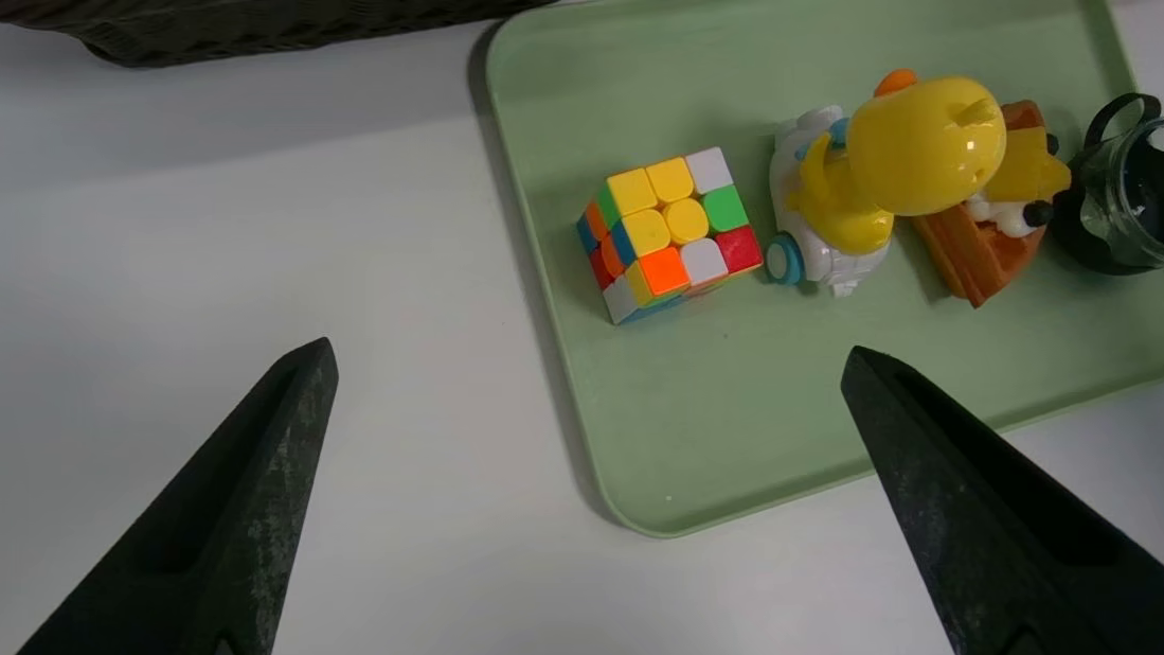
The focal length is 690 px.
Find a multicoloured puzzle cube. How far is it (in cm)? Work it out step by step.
Position in the image: (665, 231)
Endpoints: (641, 168), (690, 296)
Size in pixels = sqrt((690 - 641)^2 + (296 - 168)^2) = 137 px
Actual size: about 5.8 cm
Depth = focal length * actual size / size in pixels = 690 * 5.8 / 137 = 29.2 cm
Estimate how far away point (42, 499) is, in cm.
28.6
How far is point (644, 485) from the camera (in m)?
0.331
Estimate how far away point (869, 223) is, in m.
0.311
